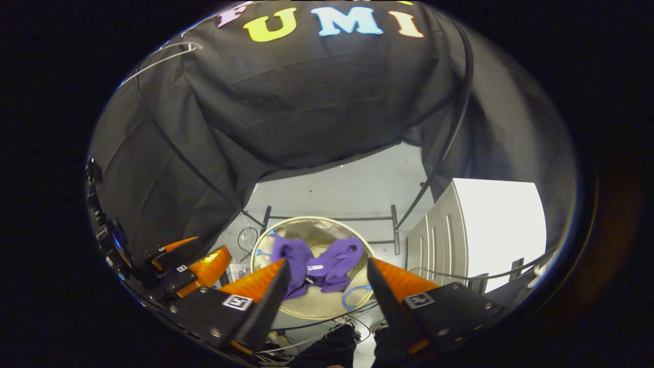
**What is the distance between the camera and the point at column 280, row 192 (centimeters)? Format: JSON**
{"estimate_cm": 114.9}

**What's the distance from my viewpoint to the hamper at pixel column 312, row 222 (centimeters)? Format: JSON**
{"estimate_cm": 48.3}

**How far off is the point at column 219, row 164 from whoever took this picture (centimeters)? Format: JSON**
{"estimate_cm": 92.4}

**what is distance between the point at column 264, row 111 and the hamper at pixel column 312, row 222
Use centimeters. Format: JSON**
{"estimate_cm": 79.1}

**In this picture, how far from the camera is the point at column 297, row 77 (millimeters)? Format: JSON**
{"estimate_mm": 685}

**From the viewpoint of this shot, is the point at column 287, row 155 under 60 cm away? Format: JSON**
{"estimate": false}

